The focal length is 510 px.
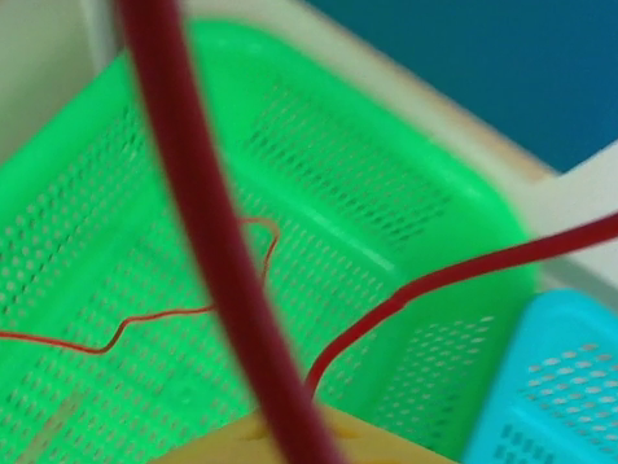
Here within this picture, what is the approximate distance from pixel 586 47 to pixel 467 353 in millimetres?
160

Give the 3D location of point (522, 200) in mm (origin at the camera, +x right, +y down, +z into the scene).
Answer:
(125, -18, 303)

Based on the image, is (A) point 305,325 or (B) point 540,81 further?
(A) point 305,325

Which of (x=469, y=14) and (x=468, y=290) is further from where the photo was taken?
(x=468, y=290)

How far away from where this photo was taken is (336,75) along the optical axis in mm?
294

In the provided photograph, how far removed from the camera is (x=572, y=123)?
24.7 centimetres

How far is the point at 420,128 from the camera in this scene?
296mm

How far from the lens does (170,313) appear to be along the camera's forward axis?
0.311 metres

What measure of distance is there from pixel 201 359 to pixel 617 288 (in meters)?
0.261

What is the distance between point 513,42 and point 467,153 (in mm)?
77

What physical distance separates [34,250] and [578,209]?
0.964 feet

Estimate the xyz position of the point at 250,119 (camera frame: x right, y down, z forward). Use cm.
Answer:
(-3.8, -7.2, 32.7)

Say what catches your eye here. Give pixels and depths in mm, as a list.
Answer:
- green basket [420, 231]: 334 mm

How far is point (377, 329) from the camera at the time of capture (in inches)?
13.65

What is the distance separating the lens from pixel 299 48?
0.963ft

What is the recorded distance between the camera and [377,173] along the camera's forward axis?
0.316 m

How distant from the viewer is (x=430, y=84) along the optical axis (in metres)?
0.272

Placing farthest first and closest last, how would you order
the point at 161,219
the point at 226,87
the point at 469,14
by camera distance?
the point at 161,219 → the point at 226,87 → the point at 469,14
